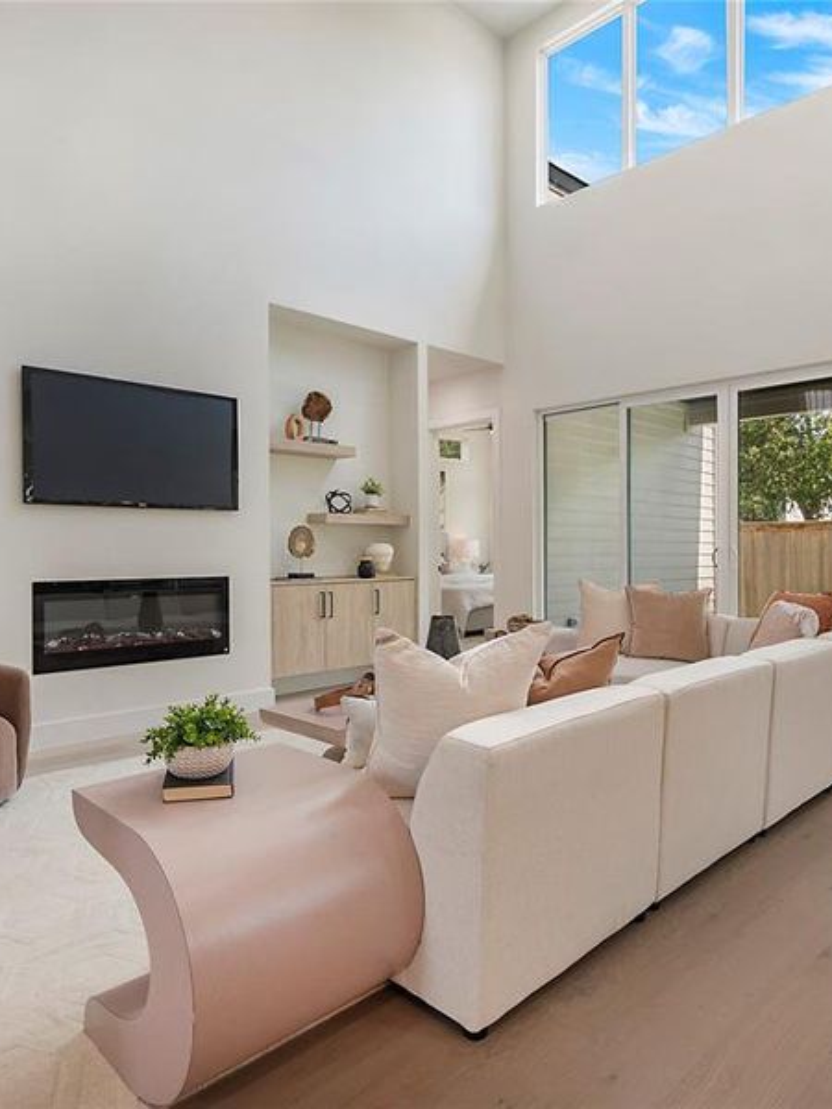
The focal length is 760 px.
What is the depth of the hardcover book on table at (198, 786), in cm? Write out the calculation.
Opposite edges: (161, 788), (234, 780)
Physical size ≈ 16.1 cm
Apparent size = sqrt((234 - 161)^2 + (788 - 780)^2) = 73 px
Distance = focal length * physical size / apparent size = 760 * 16.1 / 73 = 167.6 cm
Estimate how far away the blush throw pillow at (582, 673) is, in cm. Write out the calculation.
Opposite edges: (527, 704), (623, 633)
Physical size ≈ 35.1 cm
Apparent size = sqrt((623 - 527)^2 + (704 - 633)^2) = 119 px
Distance = focal length * physical size / apparent size = 760 * 35.1 / 119 = 224.2 cm
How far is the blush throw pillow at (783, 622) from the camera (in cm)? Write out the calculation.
Opposite edges: (750, 640), (819, 626)
Physical size ≈ 31.7 cm
Apparent size = sqrt((819 - 750)^2 + (640 - 626)^2) = 70 px
Distance = focal length * physical size / apparent size = 760 * 31.7 / 70 = 344.2 cm
